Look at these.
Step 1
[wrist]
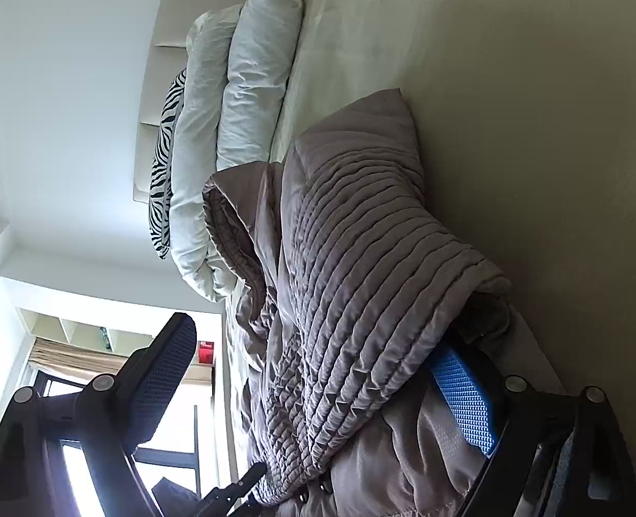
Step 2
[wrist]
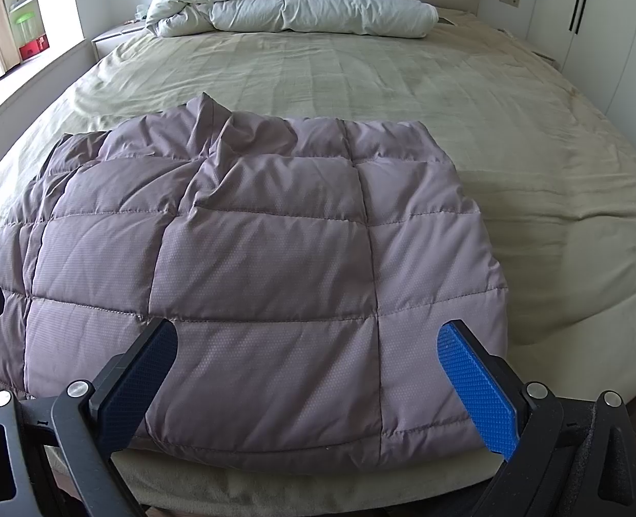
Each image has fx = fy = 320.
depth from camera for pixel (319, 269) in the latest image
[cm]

roughly 20.0 centimeters

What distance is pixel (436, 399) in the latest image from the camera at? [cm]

roughly 17.3 centimeters

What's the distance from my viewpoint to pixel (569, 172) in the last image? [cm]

roughly 43.8 centimeters

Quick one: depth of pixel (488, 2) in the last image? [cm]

roughly 142.0 centimeters

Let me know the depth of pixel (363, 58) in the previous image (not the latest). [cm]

roughly 26.1 centimeters

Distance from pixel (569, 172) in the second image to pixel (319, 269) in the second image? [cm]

roughly 55.0 centimeters

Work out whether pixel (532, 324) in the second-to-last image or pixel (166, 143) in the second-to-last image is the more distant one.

pixel (166, 143) in the second-to-last image

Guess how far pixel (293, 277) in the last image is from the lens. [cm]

roughly 19.4 centimeters

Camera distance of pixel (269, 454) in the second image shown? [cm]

roughly 15.9 centimeters

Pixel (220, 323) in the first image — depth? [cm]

roughly 218.2 centimeters

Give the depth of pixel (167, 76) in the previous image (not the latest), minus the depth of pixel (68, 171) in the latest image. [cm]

107.7 centimeters

